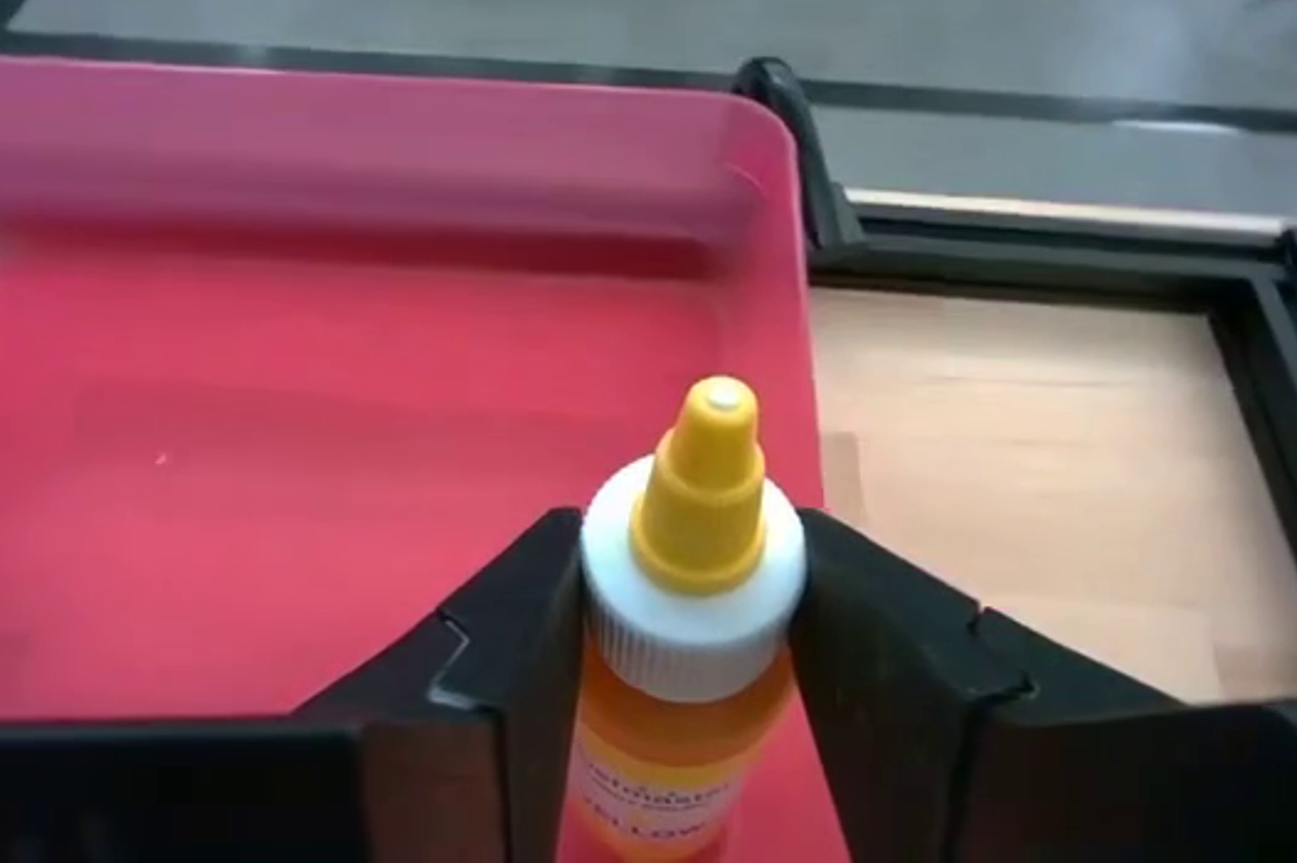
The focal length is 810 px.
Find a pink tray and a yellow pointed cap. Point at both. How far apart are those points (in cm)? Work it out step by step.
Pink tray: pixel (277, 321), depth ≈ 24.4 cm
Yellow pointed cap: pixel (701, 506), depth ≈ 8.6 cm
Difference across the image ≈ 12.0 cm
Depth difference = 24.4 - 8.6 = 15.8 cm
Distance = √(difference across the image² + depth difference²) = √(12.0² + 15.8²) = 19.8 cm
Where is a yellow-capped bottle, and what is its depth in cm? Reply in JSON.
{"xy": [694, 553], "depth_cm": 8.9}
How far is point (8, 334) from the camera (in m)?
0.24
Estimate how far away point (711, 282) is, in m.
0.25
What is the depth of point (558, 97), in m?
0.21
